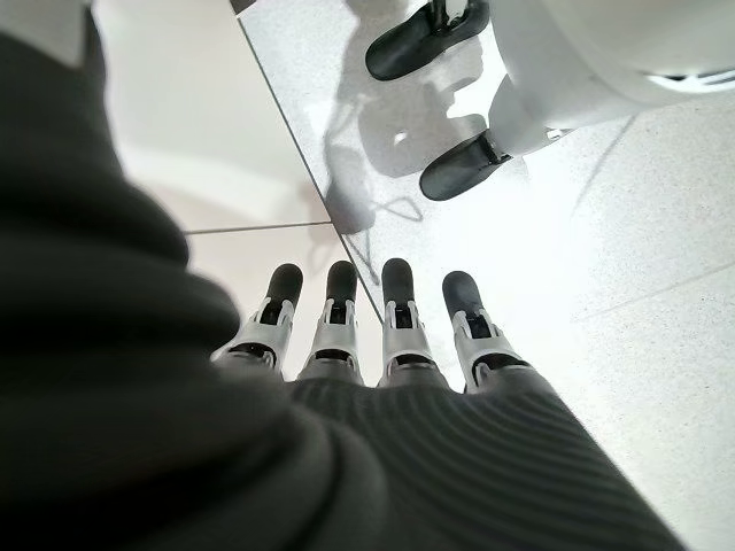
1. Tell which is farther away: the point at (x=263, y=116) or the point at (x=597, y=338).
The point at (x=597, y=338)
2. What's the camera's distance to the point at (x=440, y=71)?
Around 50.6 cm
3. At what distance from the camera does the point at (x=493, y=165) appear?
Around 47.1 cm
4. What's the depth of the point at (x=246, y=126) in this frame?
Around 36.7 cm
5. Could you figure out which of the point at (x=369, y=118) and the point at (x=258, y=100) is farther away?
The point at (x=369, y=118)
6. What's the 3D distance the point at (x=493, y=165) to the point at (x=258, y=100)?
Around 32.4 cm
